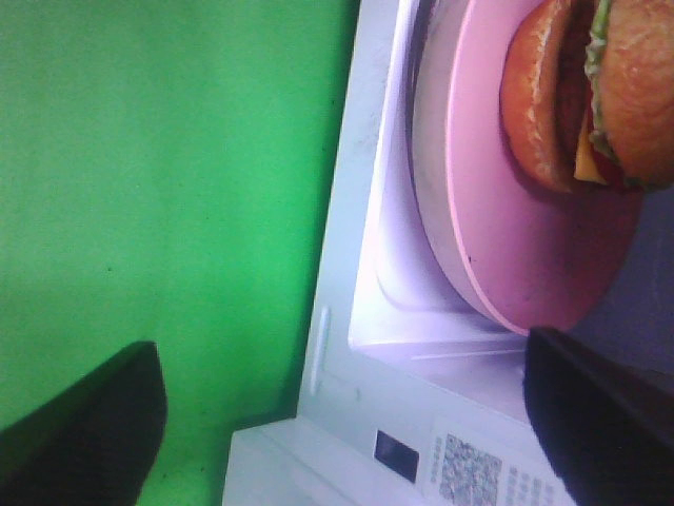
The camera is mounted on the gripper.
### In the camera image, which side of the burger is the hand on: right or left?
left

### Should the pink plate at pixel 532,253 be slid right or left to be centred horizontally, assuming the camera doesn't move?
left

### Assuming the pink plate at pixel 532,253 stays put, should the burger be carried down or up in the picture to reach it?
down

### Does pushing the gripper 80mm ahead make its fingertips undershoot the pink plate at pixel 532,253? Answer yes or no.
yes

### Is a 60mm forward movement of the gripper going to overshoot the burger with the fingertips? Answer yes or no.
no

